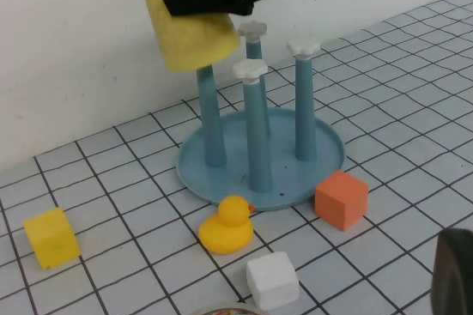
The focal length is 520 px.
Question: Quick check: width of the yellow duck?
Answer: 2.1 in

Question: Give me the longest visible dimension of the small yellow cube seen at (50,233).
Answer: 1.9 in

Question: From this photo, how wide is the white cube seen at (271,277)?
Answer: 1.5 in

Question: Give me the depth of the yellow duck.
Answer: 18.3 in

